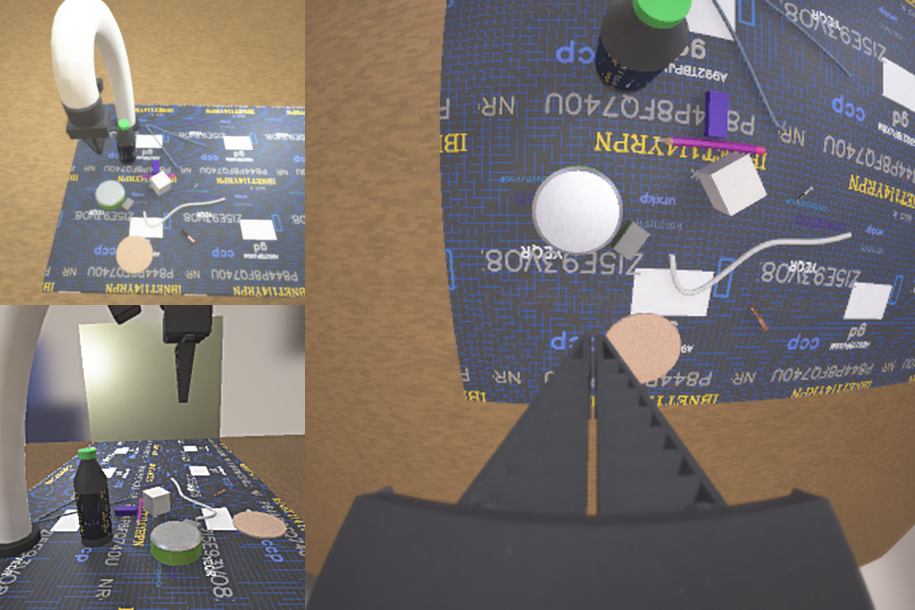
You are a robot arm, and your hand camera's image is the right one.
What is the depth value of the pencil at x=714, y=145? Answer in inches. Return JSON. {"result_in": 12.8}
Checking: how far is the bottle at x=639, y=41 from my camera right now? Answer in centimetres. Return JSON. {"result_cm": 17.4}
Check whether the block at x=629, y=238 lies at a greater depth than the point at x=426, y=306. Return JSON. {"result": false}
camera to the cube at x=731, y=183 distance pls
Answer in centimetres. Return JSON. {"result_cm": 30.8}
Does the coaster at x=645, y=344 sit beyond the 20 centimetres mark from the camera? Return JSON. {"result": true}
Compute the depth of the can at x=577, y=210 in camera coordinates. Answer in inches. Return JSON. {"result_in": 12.5}
